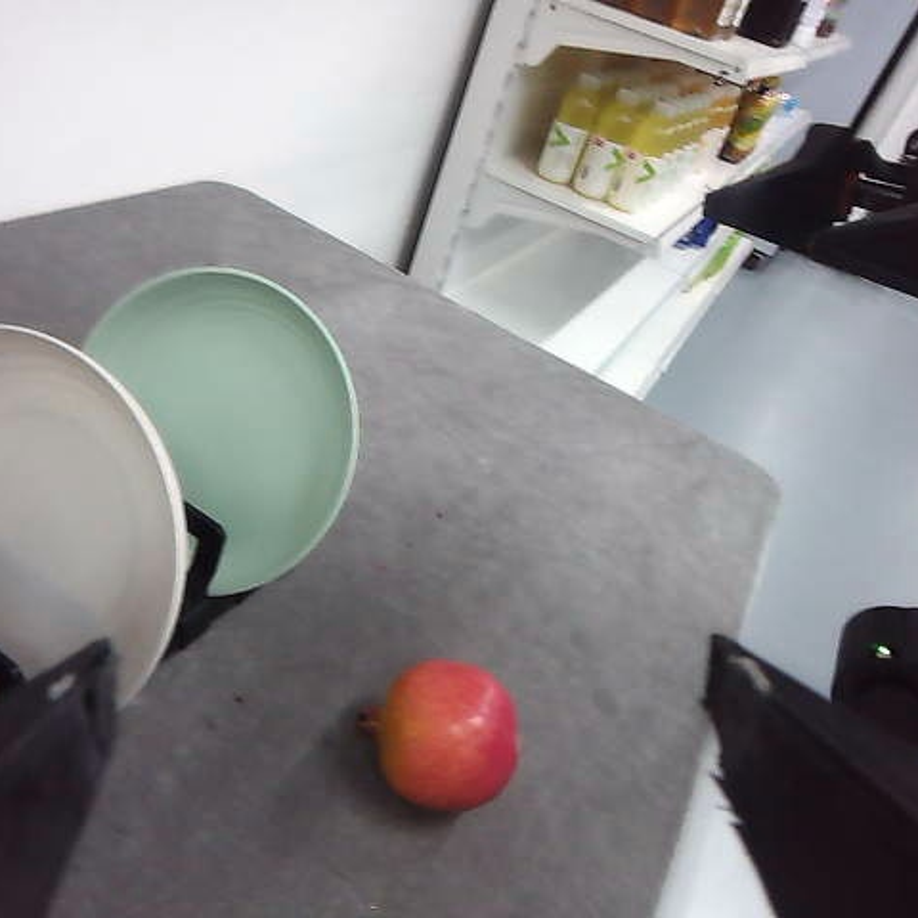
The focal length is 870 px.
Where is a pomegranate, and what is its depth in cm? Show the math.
Position in the image: (444, 725)
Edge pixels: (413, 668), (481, 803)
Size in pixels = sqrt((481 - 413)**2 + (803 - 668)**2) = 151 px
Physical size ~ 7.8 cm
Depth = focal length * physical size / size in pixels = 870 * 7.8 / 151 = 44.9 cm
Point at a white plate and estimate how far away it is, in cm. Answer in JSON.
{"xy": [10, 477], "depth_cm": 44.7}
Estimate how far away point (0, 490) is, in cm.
45.0
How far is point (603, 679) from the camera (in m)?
0.613
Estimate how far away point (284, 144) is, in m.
1.257
